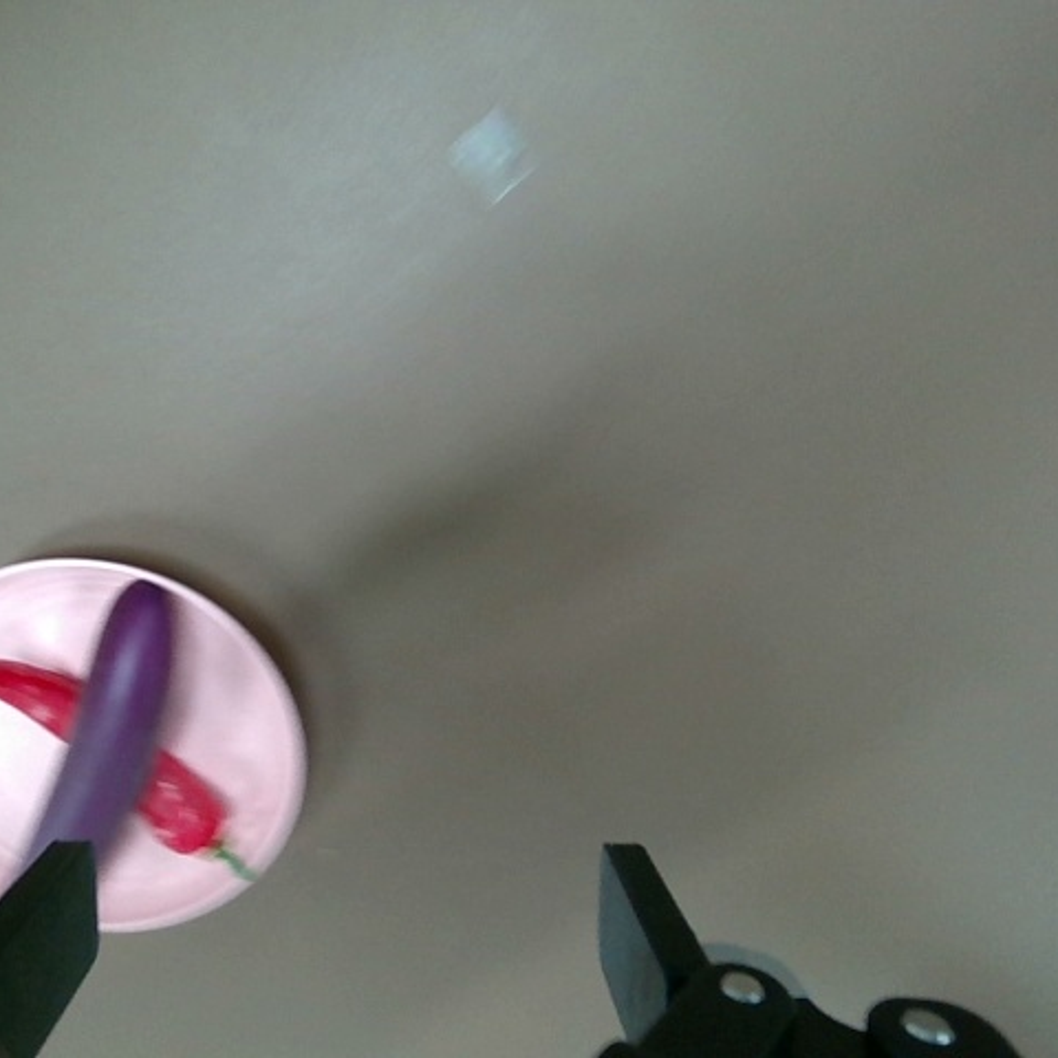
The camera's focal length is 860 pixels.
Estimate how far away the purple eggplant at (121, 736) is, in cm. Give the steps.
Actual size ≈ 3.7 cm
Edge pixels: (75, 721), (155, 748)
Size in the image = sqrt((155 - 75)^2 + (748 - 721)^2) = 84 px
Depth = focal length * actual size / size in the image = 860 * 3.7 / 84 = 37.9 cm
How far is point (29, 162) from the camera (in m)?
0.355
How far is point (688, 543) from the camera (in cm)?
40.6
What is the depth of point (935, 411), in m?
0.389
